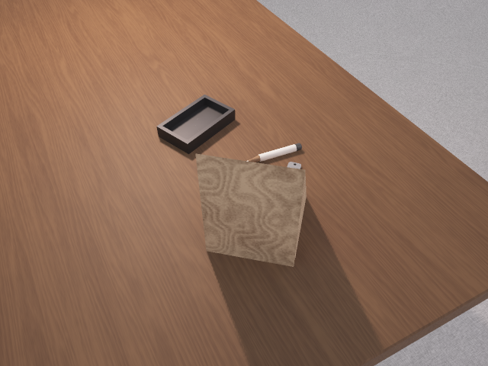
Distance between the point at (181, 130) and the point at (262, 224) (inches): 10.8
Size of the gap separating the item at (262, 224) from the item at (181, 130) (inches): 3.5
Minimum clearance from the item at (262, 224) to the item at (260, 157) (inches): 1.7
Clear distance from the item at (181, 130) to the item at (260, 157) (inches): 3.1
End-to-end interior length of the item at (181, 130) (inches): 3.7
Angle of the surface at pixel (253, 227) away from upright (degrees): 0
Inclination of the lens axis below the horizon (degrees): 46
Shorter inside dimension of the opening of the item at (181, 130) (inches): 2.1
